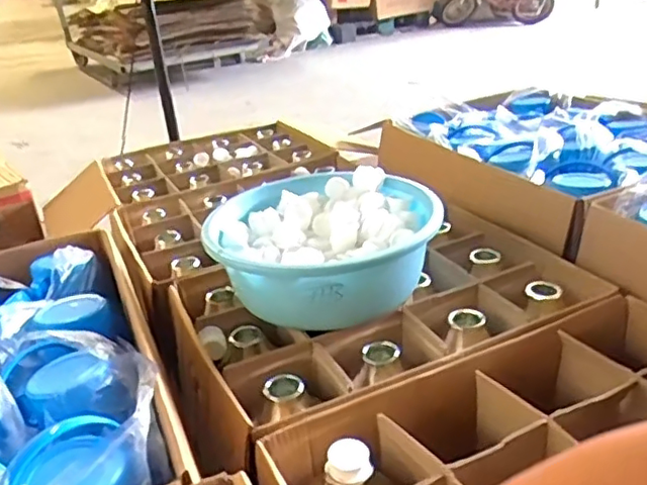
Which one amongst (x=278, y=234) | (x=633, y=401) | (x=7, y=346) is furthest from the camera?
(x=278, y=234)

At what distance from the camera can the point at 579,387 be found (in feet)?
2.73

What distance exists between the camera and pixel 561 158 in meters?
1.28

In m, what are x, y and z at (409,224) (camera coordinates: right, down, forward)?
(0.135, -0.028, 0.974)

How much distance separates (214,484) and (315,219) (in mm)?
550

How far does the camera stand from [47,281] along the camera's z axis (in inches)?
40.00

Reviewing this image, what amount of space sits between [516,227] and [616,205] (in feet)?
0.70

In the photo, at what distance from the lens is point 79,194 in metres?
1.73

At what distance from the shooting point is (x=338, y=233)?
1.00 m

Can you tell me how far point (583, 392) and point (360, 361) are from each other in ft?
0.98

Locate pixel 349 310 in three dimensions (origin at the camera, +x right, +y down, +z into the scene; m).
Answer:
(0.037, 0.098, 0.894)

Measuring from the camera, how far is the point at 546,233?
117.5 centimetres

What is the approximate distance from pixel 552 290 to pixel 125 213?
96.1 cm

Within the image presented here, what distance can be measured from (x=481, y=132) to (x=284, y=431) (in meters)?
1.01

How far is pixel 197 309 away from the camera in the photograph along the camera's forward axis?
3.613 ft

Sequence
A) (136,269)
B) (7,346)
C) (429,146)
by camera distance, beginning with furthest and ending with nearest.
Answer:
1. (429,146)
2. (136,269)
3. (7,346)

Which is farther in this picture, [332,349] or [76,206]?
[76,206]

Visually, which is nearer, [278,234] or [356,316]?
[356,316]

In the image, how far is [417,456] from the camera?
2.279ft

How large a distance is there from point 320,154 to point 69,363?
100.7cm

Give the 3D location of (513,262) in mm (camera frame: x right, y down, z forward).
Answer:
(341, 35, 1124)

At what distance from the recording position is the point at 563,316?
0.88 meters

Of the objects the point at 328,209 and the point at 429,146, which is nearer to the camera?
the point at 328,209
